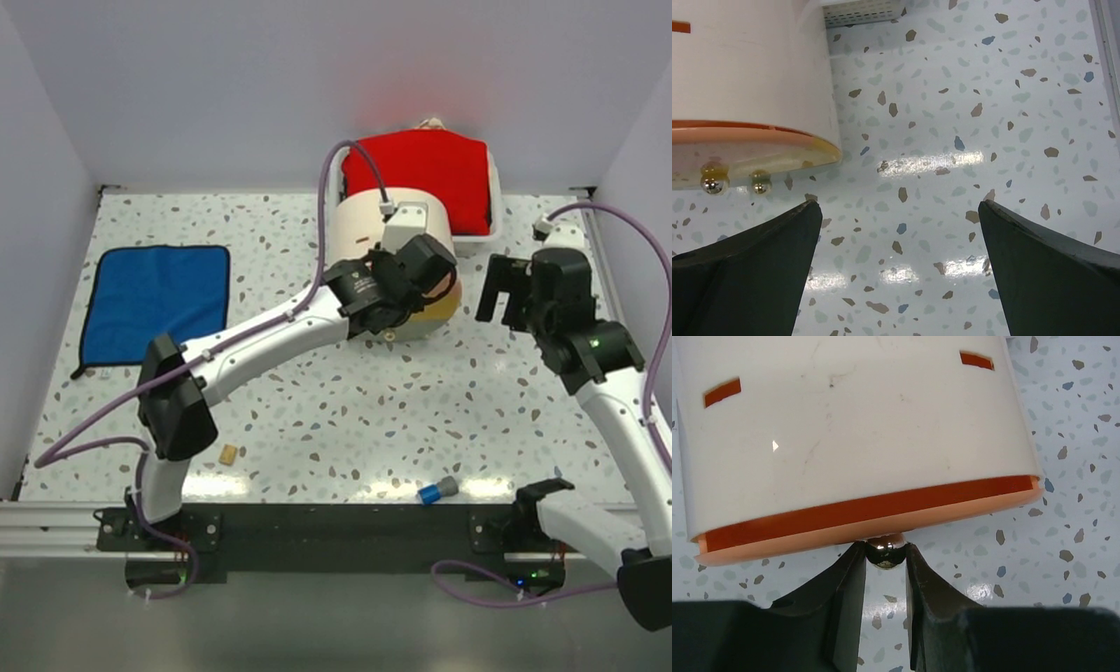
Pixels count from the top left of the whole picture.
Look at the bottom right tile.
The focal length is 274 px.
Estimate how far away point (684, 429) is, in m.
0.128
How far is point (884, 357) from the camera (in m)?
0.111
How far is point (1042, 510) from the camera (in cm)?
37.7
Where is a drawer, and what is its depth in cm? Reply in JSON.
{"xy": [868, 519], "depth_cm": 11.0}
